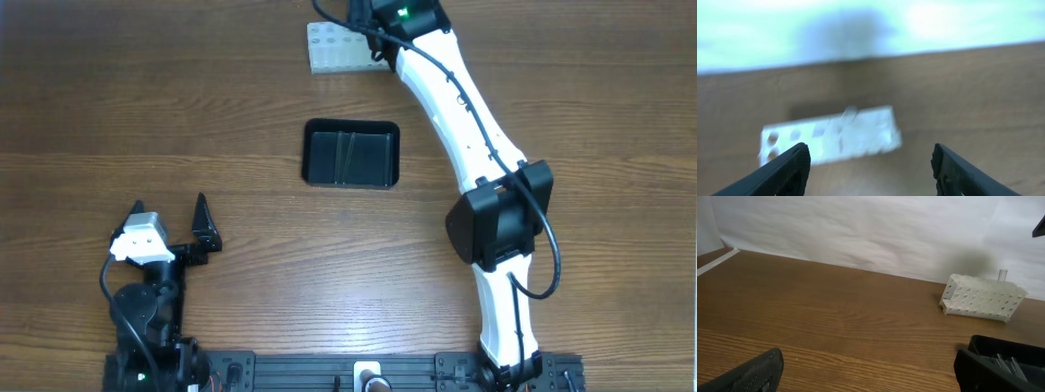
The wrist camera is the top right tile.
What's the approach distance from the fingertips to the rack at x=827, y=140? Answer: About 95 millimeters.
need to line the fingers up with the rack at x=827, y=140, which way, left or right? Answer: Hmm, left.
